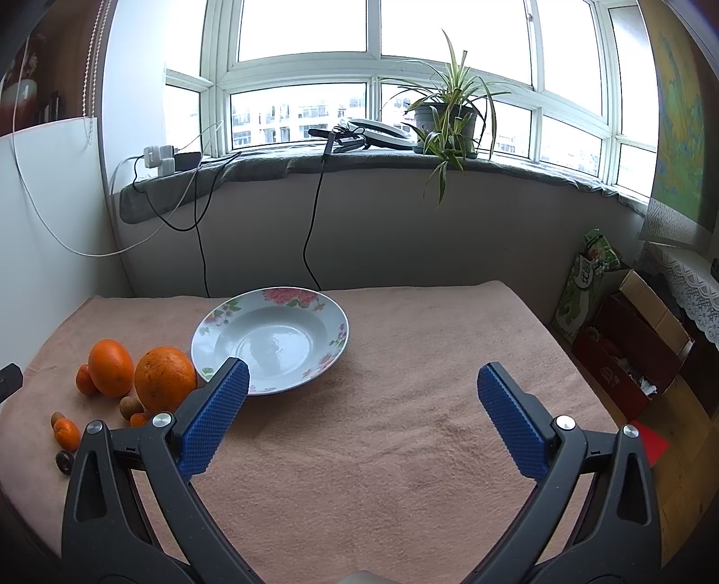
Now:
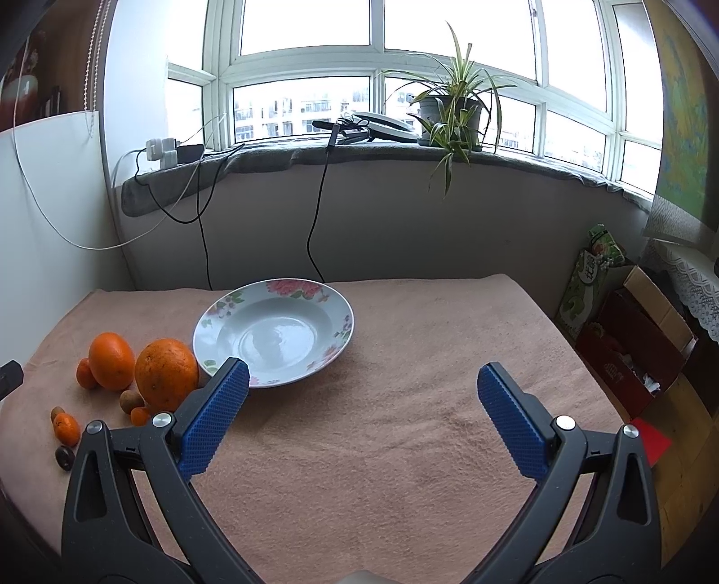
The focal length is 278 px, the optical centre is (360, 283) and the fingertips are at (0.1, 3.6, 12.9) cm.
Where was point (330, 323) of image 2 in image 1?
[325, 331]
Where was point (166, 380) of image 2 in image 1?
[165, 388]
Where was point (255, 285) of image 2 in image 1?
[252, 293]
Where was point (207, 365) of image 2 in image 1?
[205, 373]
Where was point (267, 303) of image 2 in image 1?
[263, 311]
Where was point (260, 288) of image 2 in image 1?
[257, 296]
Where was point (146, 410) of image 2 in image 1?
[145, 416]
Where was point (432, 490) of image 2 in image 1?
[425, 495]
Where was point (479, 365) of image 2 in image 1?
[477, 367]
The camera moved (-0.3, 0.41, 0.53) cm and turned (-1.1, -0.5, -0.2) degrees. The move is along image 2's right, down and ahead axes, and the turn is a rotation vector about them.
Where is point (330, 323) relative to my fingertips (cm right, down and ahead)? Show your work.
Match in image 1: (325, 331)
Lens distortion: small
Without the rotation = (325, 331) rotated by (1.1, 0.5, 0.2) degrees = (327, 325)
Disparity in x = 327 - 330 = -3 px, too small to triangulate
Depth by eye ~ 31.0 cm
Right of the camera = (x - centre x) * depth / focal length = (330 - 360) * 31.0 / 278 = -3.3 cm
Down from the camera = (y - centre y) * depth / focal length = (323 - 283) * 31.0 / 278 = 4.5 cm
Offset = (right, down, depth) - fingertips = (-3.3, 4.5, 31.0) - (0.1, 3.6, 12.9) = (-3.4, 0.9, 18.1) cm
Between the fingers? no
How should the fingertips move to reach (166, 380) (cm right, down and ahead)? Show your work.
Match in image 1: (165, 388)
Lens distortion: too large to triangulate
Depth by eye ~ 19.2 cm
Right of the camera ~ -17.4 cm
Down from the camera ~ 8.7 cm
Offset = (right, down, depth) - fingertips = (-17.4, 8.7, 19.2) - (0.1, 3.6, 12.9) = (-17.5, 5.1, 6.3) cm
Between the fingers? no
